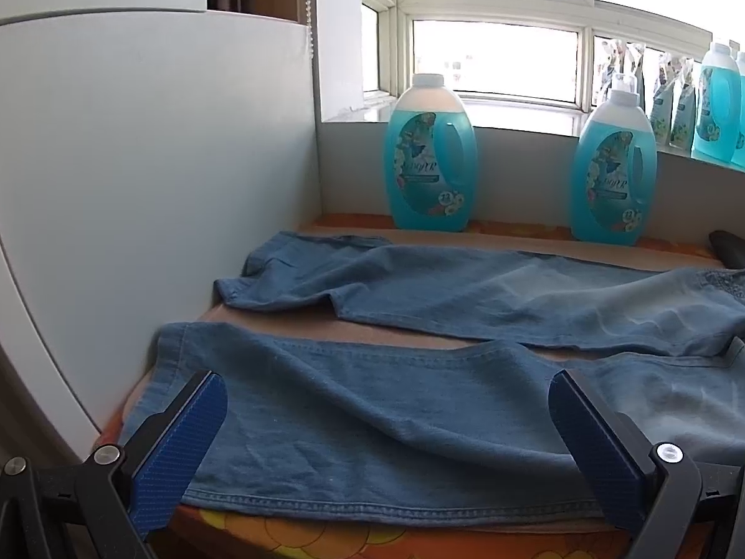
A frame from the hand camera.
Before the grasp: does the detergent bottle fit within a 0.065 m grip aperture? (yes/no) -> No
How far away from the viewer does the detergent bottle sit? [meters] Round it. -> Roughly 0.61 m
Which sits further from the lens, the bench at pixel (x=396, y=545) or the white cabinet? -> The white cabinet
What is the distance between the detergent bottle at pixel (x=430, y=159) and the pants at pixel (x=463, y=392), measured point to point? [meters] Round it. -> Roughly 0.40 m
